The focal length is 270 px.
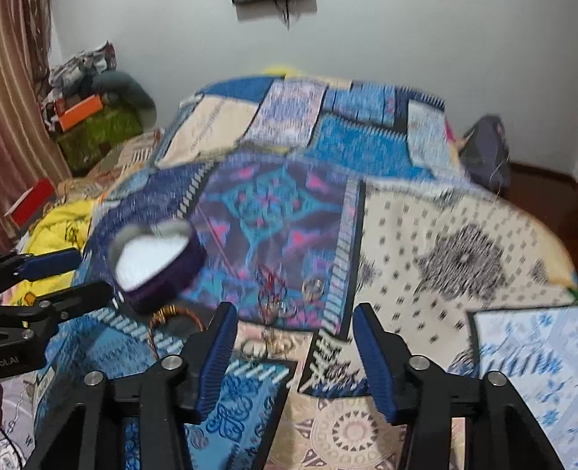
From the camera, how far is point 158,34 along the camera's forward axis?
119.3 cm

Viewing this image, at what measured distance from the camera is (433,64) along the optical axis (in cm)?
108.9

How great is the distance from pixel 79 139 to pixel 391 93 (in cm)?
167.5

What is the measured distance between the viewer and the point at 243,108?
2.251 feet

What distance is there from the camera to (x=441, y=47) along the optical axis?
1.007 metres

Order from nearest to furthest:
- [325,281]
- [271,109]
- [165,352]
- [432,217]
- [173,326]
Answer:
[165,352] < [173,326] < [325,281] < [432,217] < [271,109]

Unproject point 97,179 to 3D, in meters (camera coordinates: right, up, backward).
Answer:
(-0.802, 0.238, -0.933)

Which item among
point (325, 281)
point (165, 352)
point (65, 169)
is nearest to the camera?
point (165, 352)

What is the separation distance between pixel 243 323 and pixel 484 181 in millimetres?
1339

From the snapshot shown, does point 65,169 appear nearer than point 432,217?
No

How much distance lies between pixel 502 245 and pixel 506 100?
1553 millimetres

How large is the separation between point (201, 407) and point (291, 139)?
0.601 meters

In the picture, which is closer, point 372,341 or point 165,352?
point 372,341

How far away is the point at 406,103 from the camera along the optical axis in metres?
0.637

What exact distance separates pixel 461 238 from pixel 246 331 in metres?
0.219

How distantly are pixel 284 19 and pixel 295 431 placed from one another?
61.34 inches

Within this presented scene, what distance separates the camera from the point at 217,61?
4.300 ft

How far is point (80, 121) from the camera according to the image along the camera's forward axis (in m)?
1.161

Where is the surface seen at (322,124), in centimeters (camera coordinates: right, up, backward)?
(7.9, 26.4, -62.1)

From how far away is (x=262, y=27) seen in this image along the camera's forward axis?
1.141m

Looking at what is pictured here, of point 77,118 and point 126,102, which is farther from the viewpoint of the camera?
point 126,102

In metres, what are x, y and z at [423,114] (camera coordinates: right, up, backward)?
(0.360, 0.325, -0.626)

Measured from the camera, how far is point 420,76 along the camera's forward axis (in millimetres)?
1159
